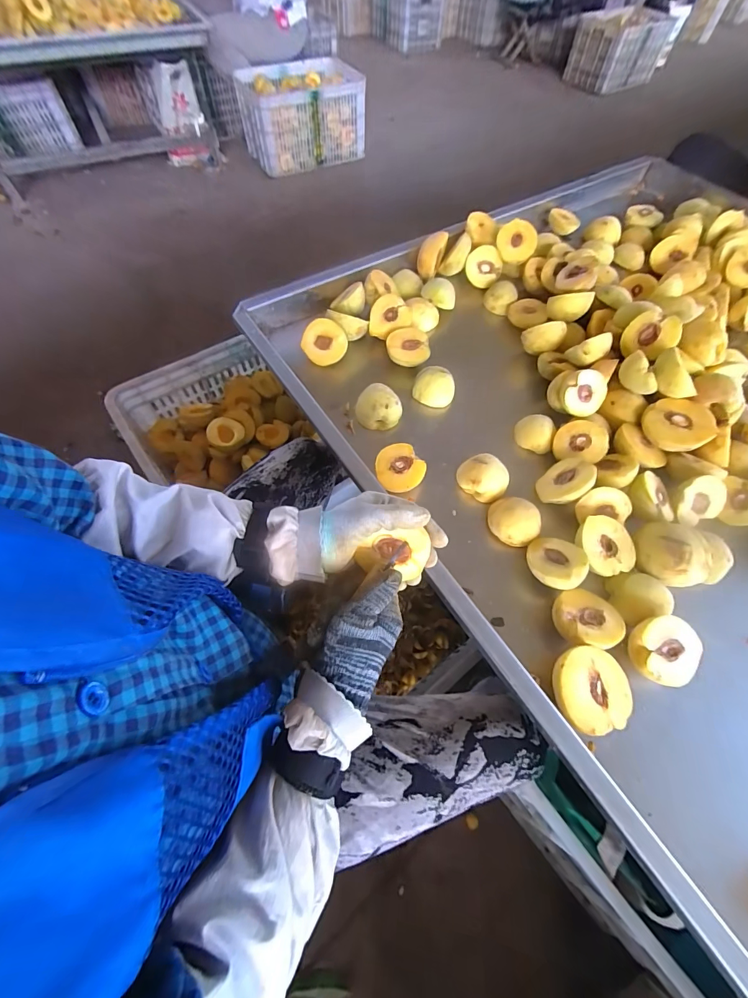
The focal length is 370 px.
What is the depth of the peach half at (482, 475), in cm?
50.2
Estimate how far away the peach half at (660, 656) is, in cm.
40.3
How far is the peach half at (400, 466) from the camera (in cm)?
49.7
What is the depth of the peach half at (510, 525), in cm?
47.4
